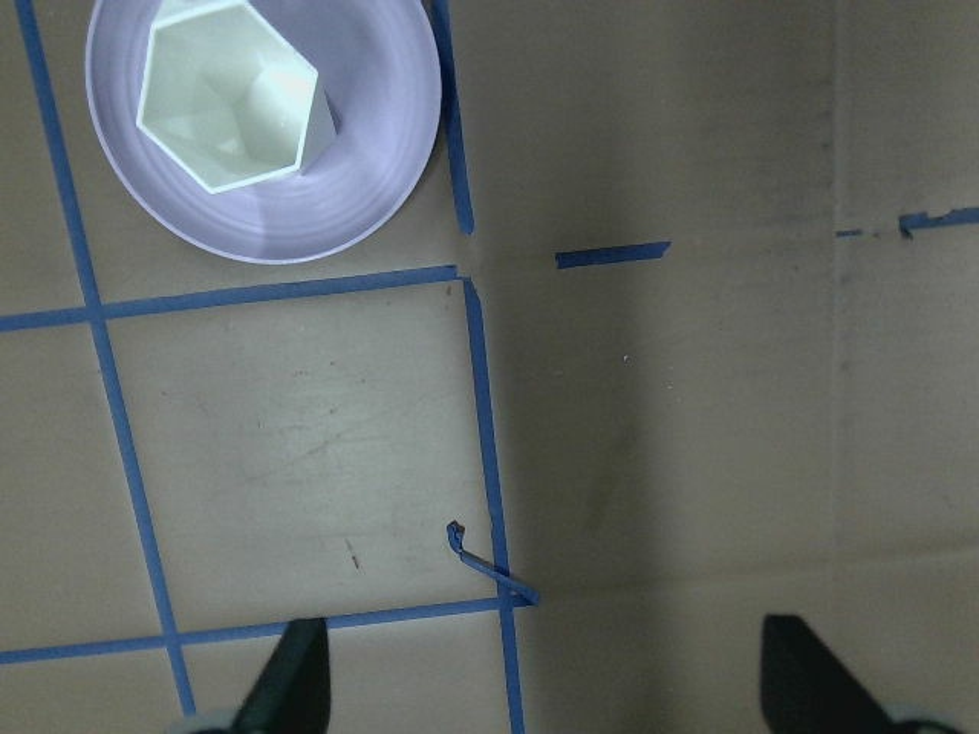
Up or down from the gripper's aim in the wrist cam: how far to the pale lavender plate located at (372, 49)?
21.7 cm up relative to the gripper axis.

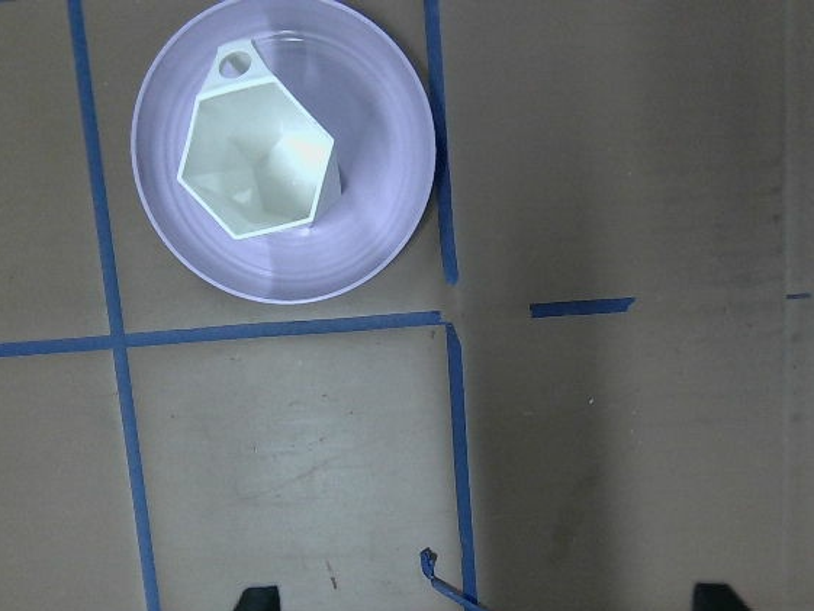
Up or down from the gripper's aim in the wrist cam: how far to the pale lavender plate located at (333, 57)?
22.2 cm up relative to the gripper axis.

